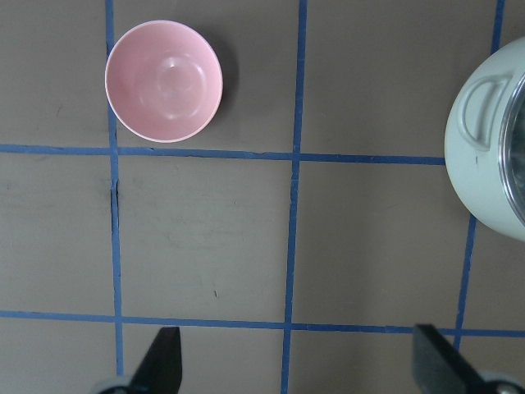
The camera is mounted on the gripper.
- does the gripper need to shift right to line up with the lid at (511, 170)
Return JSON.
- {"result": true}
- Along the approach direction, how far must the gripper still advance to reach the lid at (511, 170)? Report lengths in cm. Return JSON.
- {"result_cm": 21.7}
